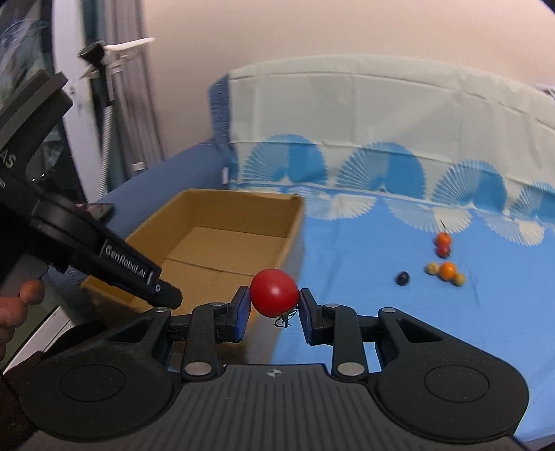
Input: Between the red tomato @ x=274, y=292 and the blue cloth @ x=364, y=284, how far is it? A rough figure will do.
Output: roughly 372 millimeters
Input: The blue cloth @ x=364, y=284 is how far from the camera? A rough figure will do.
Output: roughly 458 millimeters
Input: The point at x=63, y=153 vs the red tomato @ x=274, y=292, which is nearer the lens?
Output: the red tomato @ x=274, y=292
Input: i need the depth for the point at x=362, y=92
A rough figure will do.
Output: roughly 618 millimeters
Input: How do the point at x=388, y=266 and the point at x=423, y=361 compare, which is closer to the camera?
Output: the point at x=423, y=361
